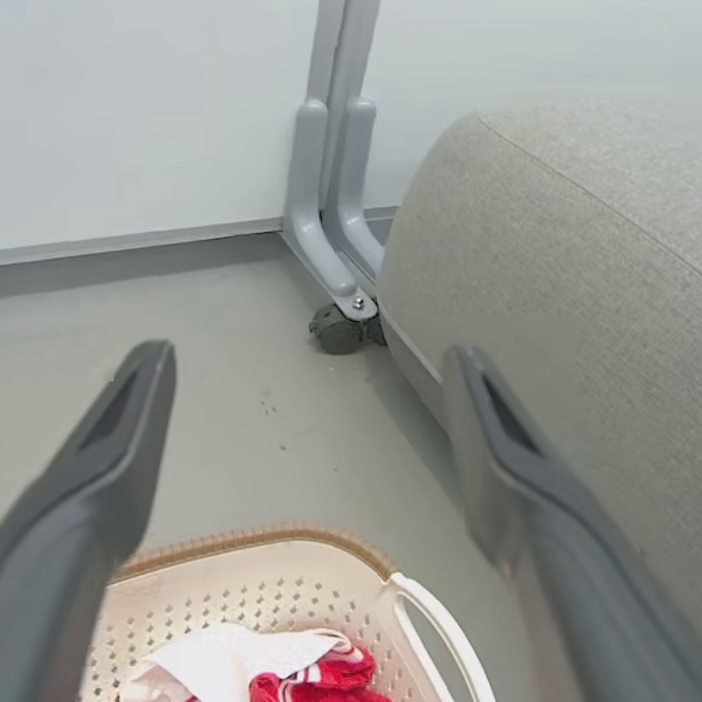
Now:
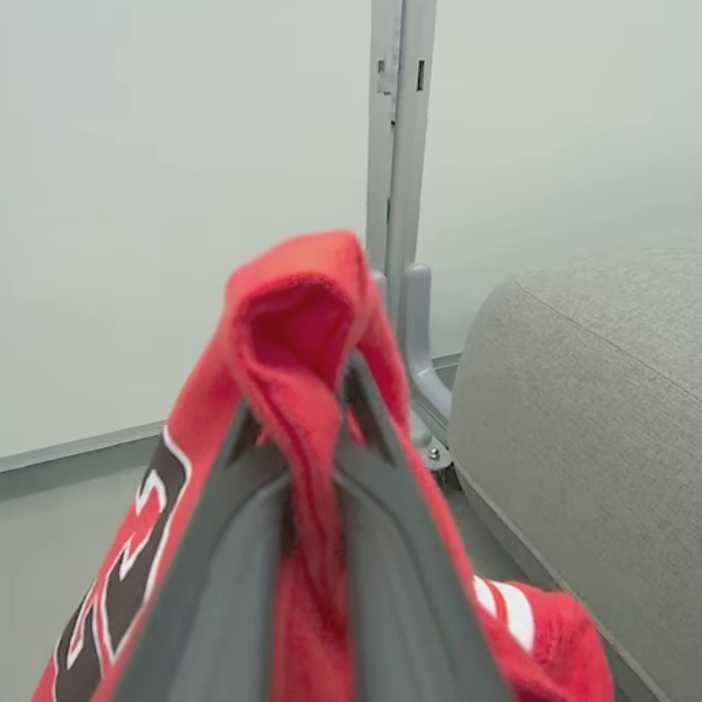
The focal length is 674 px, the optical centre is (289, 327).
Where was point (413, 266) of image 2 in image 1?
[357, 101]
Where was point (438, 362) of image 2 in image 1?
[370, 213]
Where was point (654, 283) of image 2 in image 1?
[628, 128]
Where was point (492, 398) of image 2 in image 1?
[436, 240]
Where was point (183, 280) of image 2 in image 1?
[98, 76]
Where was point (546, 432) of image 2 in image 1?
[492, 277]
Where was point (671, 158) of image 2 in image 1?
[634, 24]
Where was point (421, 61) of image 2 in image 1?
out of view
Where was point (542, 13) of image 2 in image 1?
out of view
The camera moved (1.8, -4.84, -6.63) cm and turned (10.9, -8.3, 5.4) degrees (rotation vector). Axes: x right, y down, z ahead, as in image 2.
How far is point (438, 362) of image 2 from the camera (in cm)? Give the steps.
Same point in image 1: (370, 213)
Lens distortion: small
Corrected for the turn = (370, 213) rotated by (-10.9, 8.3, -5.4) degrees = (464, 329)
Shift in y = 329 - 362 = -33 px
Pixels from centre = 329 - 327 = 2 px
Depth = (focal length · move down - pixels from centre · move ahead) / shift = (674 · (-4.84) - 2 · (-6.63)) / (-33) = (-3262.16 - (-13.26)) / (-33) = -3248.9 / (-33) = 98.5 cm
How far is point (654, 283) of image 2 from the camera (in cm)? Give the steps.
Same point in image 1: (628, 128)
Lens distortion: small
Corrected for the turn = (628, 128) rotated by (-10.9, 8.3, -5.4) degrees = (727, 214)
Shift in x = 727 - 654 = 73 px
Pixels from centre = 727 - 289 = 438 px
Depth = (focal length · move right - pixels from centre · move ahead) / shift = (674 · 1.8 - 438 · (-6.63)) / 73 = (1213.2 - (-2903.94)) / 73 = 4117.14 / 73 = 56.4 cm
